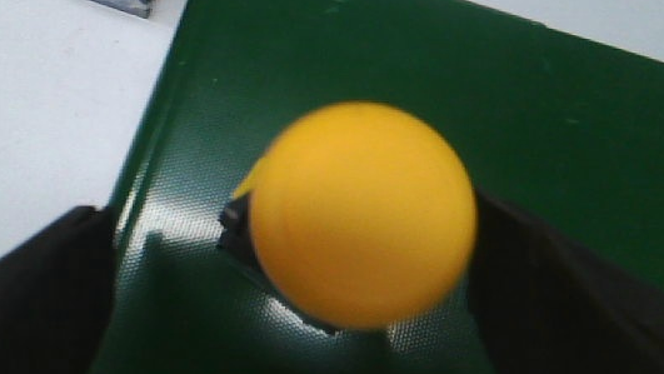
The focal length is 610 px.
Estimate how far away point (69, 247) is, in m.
0.100
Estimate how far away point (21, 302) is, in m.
0.085
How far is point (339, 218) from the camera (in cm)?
10.5
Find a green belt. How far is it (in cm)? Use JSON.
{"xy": [414, 79], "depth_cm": 19.0}
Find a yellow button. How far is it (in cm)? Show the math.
Location: (364, 215)
Edges: (269, 149), (453, 287)
Apparent size = sqrt((453 - 269)^2 + (287 - 149)^2) = 230 px
True size: about 4.0 cm
Distance = focal length * true size / apparent size = 610 * 4.0 / 230 = 10.6 cm
